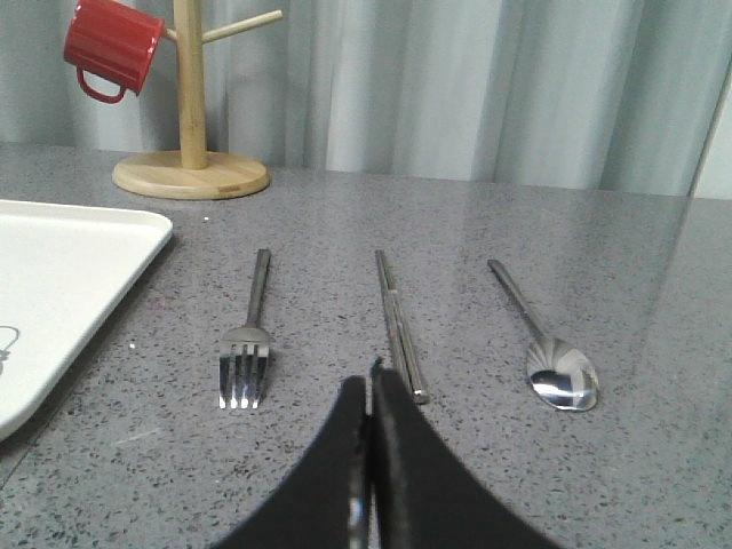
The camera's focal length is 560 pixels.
Input: If a hand at the photo's centre reaches for the fork at <245, 345>, does it go right or left?
Output: left
Input: If the photo were rotated a quarter turn clockwise, would the fork at <245, 345> end up nearer the top or bottom?
Output: top
